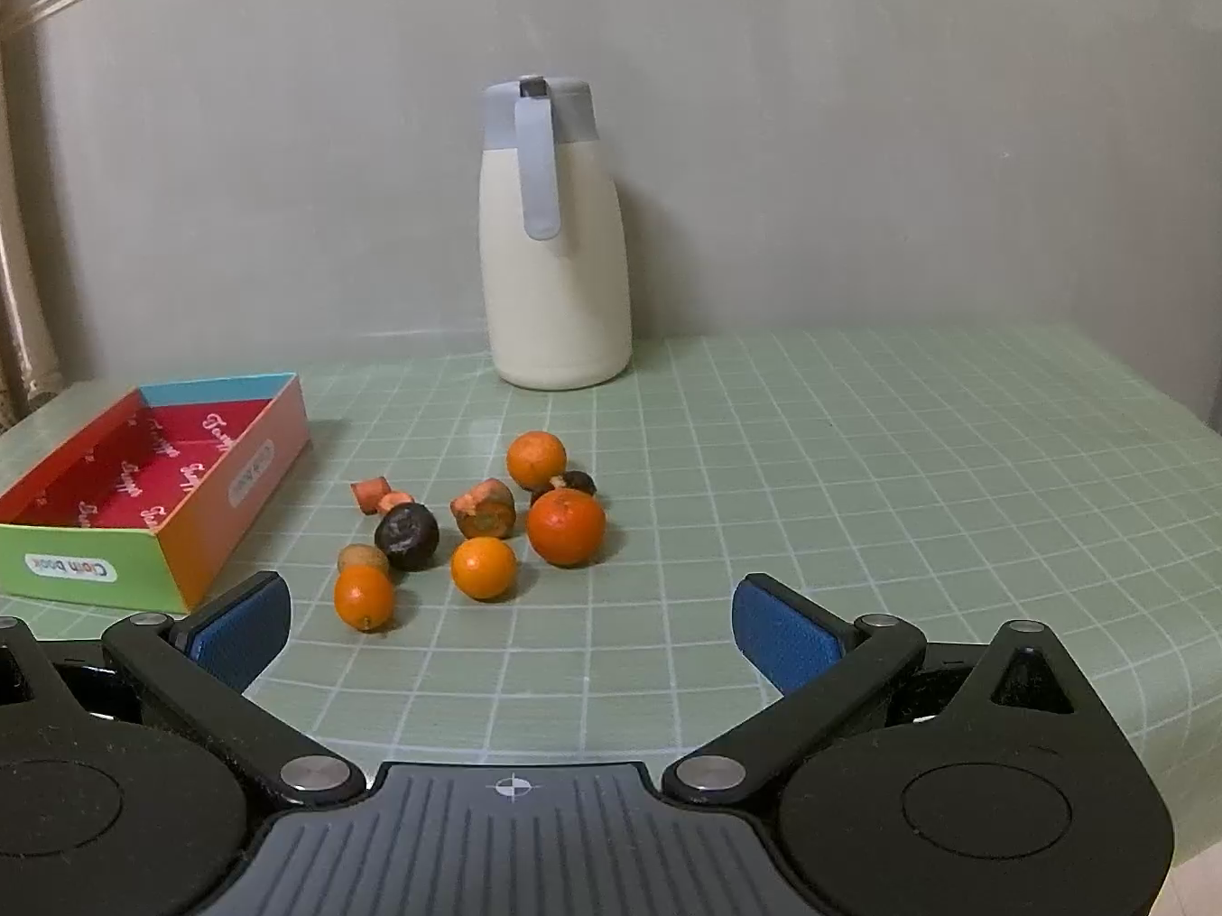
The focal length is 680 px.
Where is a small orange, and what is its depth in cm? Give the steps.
Pixel: (561, 523)
Edge pixels: (526, 527), (605, 527)
Apparent size = 605 - 526 = 79 px
Physical size: about 4.1 cm
Distance from the camera = focal length * physical size / apparent size = 680 * 4.1 / 79 = 35.3 cm
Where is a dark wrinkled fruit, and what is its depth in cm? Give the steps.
Pixel: (406, 535)
Edge pixels: (389, 511), (429, 562)
Apparent size = sqrt((429 - 389)^2 + (562 - 511)^2) = 65 px
Physical size: about 3.6 cm
Distance from the camera = focal length * physical size / apparent size = 680 * 3.6 / 65 = 37.7 cm
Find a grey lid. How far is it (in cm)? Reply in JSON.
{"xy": [571, 104], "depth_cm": 50.5}
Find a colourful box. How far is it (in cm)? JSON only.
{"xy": [145, 499], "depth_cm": 46.6}
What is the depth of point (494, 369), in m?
0.627
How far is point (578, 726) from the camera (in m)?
0.255
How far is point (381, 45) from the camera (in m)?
0.625
